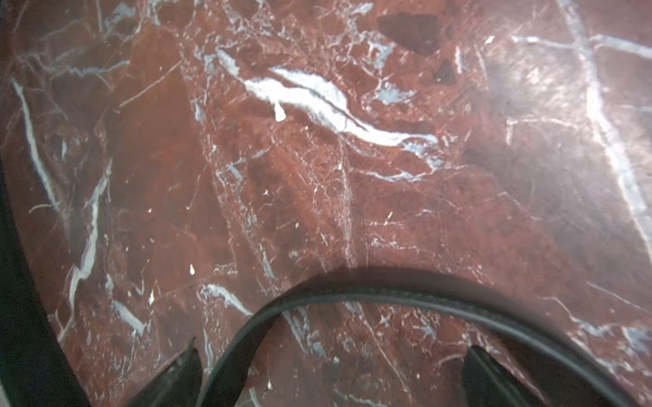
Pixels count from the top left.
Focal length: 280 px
Of pixel (180, 120) and pixel (544, 272), the one in front from the camera's view is pixel (544, 272).
Of pixel (159, 128) and pixel (594, 254), the one in front from the camera's view is pixel (594, 254).
Of pixel (355, 145) and pixel (158, 165), the one in front from the camera's view is pixel (355, 145).
Pixel (158, 165) and pixel (594, 254) are 22.1 cm apart.
Pixel (159, 323) has a depth from the camera of 18.0 cm.
Pixel (159, 323) and pixel (159, 128) are 11.6 cm apart.
Measured in 3D, the distance from pixel (180, 120) to pixel (355, 145) is 11.4 cm.
